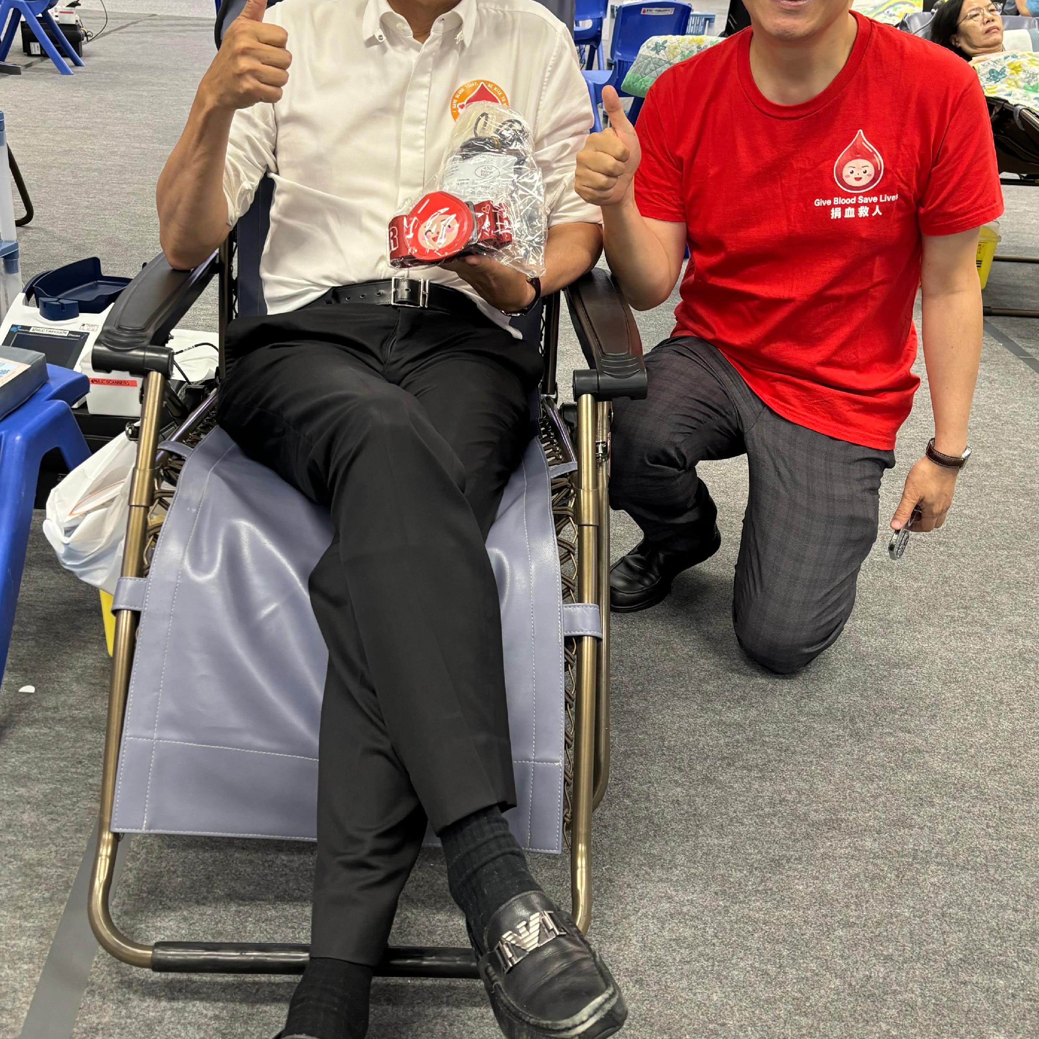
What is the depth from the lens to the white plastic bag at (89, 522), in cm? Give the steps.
Edges: (124, 431), (103, 591)
Physical span across the view ~ 22.4 cm
Span in pixels = sqrt((124 - 103)**2 + (591 - 431)**2) = 161 px
Focal length ~ 1240 px
Distance = focal length * physical span / span in pixels = 1240 * 22.4 / 161 = 172.5 cm
